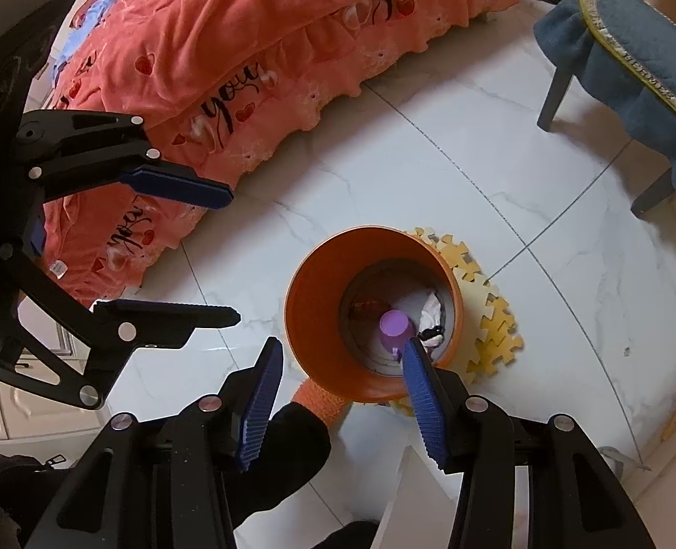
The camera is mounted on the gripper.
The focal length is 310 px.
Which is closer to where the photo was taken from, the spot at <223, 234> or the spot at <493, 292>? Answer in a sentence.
The spot at <493, 292> is in front.

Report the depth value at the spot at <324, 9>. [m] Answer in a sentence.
Its depth is about 0.442 m.

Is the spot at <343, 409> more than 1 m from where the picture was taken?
No.

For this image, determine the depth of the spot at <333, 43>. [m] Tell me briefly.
Estimated at 0.548 m.

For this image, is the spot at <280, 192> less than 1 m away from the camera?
Yes.

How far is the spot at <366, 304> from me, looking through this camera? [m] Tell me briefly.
Maybe 0.605 m.

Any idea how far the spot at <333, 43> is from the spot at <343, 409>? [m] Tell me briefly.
Just about 0.851 m.

